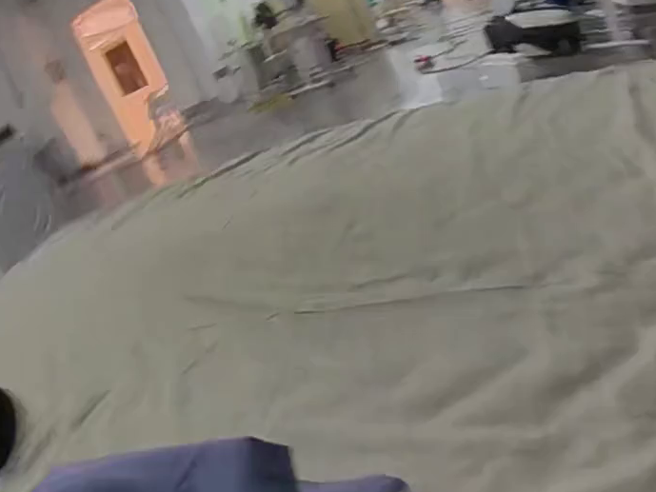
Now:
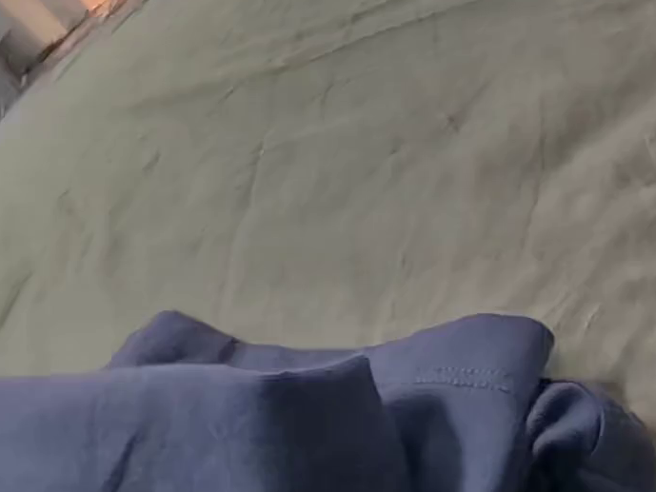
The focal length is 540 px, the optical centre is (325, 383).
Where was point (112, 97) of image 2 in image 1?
[172, 277]
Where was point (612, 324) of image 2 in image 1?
[436, 487]
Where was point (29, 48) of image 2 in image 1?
[67, 160]
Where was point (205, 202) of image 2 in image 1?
[246, 389]
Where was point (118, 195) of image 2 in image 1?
[181, 364]
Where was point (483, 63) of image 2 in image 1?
[419, 343]
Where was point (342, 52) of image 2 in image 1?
[344, 312]
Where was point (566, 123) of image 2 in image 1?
[449, 389]
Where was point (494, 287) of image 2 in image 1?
[392, 466]
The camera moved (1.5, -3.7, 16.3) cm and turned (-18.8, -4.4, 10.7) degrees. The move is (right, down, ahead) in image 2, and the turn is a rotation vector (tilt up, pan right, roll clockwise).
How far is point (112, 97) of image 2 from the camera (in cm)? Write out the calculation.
Same point in image 1: (172, 277)
Lens distortion: too large to triangulate
Depth ≈ 45.0 cm
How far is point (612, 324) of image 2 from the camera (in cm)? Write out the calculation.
Same point in image 1: (436, 487)
Lens distortion: too large to triangulate
Depth ≈ 11.8 cm
